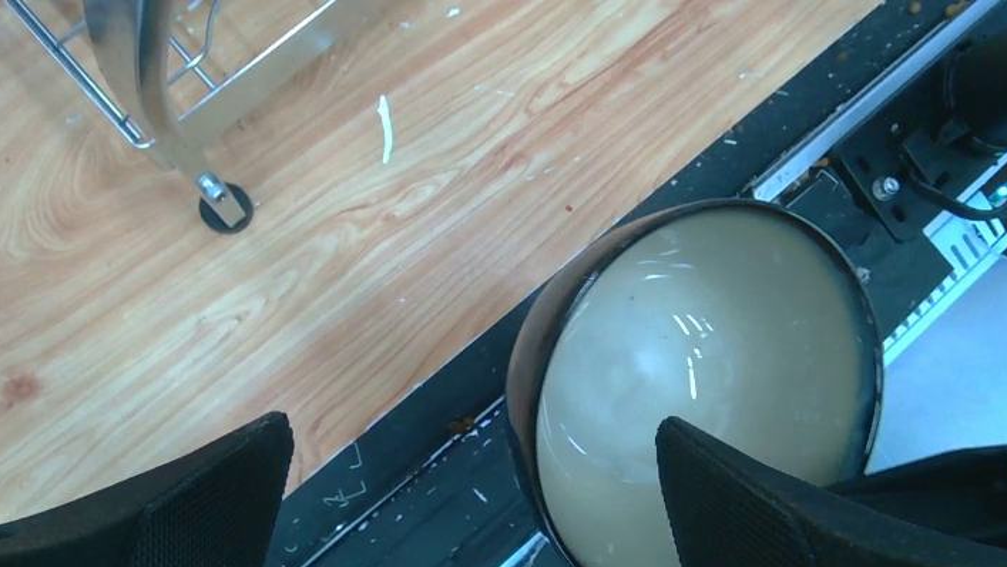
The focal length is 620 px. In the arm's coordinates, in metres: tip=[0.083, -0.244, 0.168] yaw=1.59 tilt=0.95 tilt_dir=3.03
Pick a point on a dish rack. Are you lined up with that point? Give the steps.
Dish rack: pixel (154, 86)
Spot straight below the gripper: (414, 404)
Offset right in the picture ≈ -0.081 m
Offset up in the picture ≈ 0.084 m
Picture right, in the arm's axes = (cos(yaw), sin(yaw)) = (cos(1.59), sin(1.59)) = (-0.019, 1.000)
Picture up, in the arm's axes = (-sin(yaw), cos(yaw)) = (-1.000, -0.019)
Move = offset right * picture right + offset up * picture up = -0.081 * (-0.019, 1.000) + 0.084 * (-1.000, -0.019) = (-0.082, -0.083) m
Target = tip + move = (0.083, -0.244) + (-0.082, -0.083) = (0.001, -0.327) m
Distance to move = sqrt((-0.082)^2 + (-0.083)^2) = 0.117 m
Lined up (within 0.02 m)? 0.117 >= 0.02, so no
